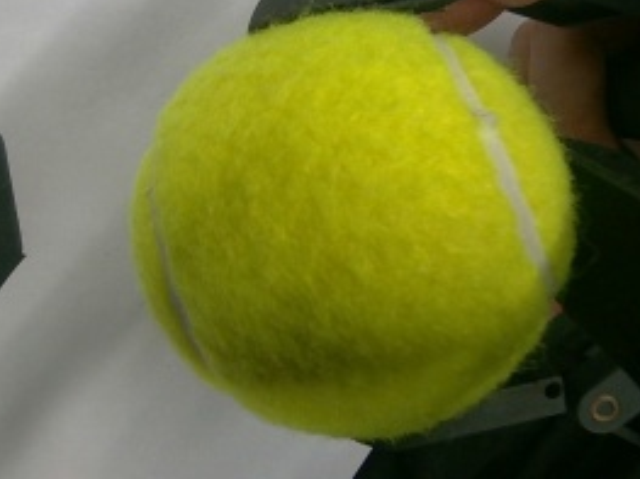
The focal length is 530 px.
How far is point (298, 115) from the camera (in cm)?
6.4
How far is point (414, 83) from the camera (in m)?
0.064
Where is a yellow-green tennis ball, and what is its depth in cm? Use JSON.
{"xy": [351, 205], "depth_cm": 6.0}
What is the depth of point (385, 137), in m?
0.061
